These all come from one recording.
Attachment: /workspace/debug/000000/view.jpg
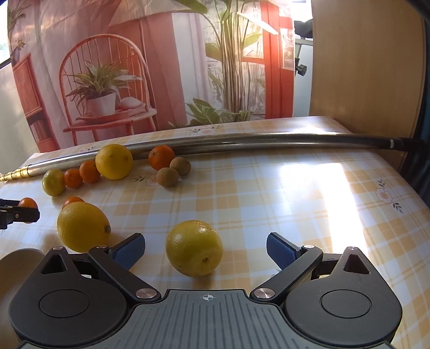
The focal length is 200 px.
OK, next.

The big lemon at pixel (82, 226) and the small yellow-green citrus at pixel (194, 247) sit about 112 mm from each other.
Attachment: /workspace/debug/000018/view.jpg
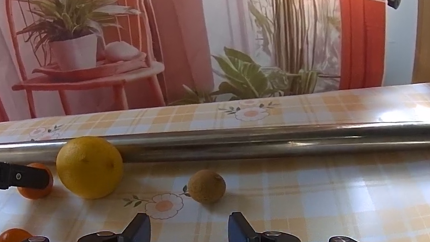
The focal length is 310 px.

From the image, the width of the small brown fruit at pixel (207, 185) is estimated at 29 mm.
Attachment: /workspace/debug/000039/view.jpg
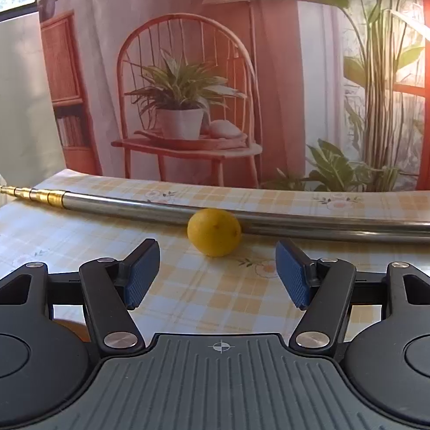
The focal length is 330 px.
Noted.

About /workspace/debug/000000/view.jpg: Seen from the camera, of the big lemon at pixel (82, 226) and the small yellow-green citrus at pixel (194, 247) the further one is the big lemon.
